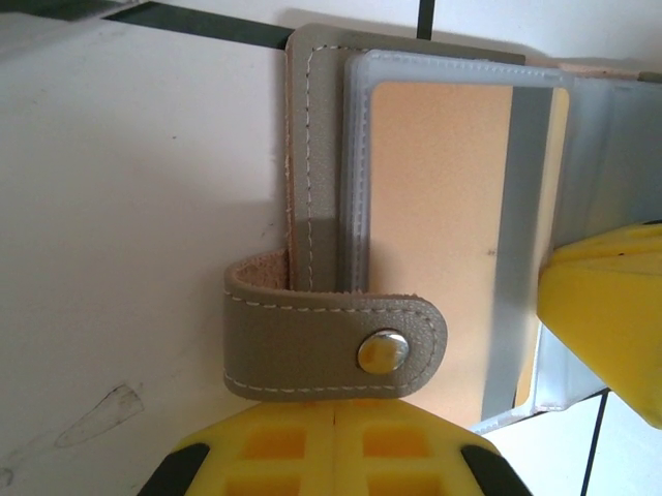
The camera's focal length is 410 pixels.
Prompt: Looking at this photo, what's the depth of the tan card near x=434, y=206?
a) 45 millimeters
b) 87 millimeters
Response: b) 87 millimeters

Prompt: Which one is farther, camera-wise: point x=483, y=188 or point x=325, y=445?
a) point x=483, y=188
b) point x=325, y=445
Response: a) point x=483, y=188

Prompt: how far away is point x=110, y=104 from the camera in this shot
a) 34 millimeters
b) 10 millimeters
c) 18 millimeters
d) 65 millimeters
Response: d) 65 millimeters

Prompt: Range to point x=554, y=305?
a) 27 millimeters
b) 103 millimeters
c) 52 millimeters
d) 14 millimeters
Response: b) 103 millimeters

